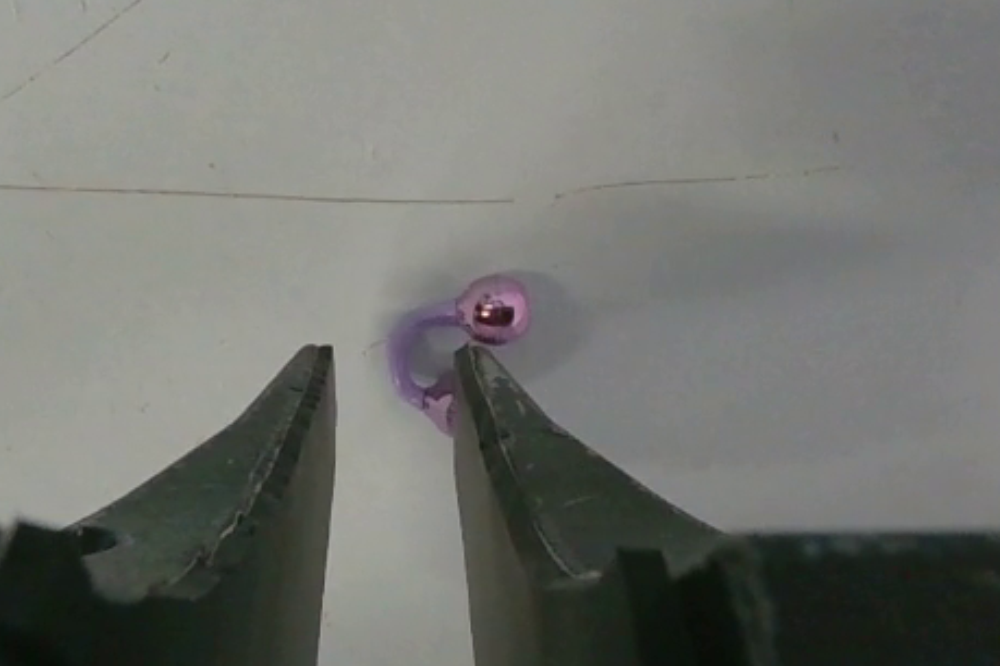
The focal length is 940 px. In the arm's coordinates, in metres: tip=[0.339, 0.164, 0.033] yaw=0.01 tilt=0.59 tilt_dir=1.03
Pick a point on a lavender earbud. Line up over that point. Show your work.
Lavender earbud: at (486, 312)
Spot straight below the gripper: (354, 311)
Error right in the picture ≈ 0.025 m
Error up in the picture ≈ -0.004 m
Picture right, in the arm's axes = (cos(yaw), sin(yaw)) = (cos(0.01), sin(0.01)) = (1.000, 0.010)
Picture up, in the arm's axes = (-sin(yaw), cos(yaw)) = (-0.010, 1.000)
Move = error right × picture right + error up × picture up = 0.025 × (1.000, 0.010) + (-0.004) × (-0.010, 1.000) = (0.025, -0.004) m
Target = tip + move = (0.339, 0.164) + (0.025, -0.004) = (0.364, 0.160) m
Length of the move = √(0.025² + (-0.004)²) = 0.025 m
Lined up before moving (within 0.02 m)? 0.025 ≥ 0.02, so no
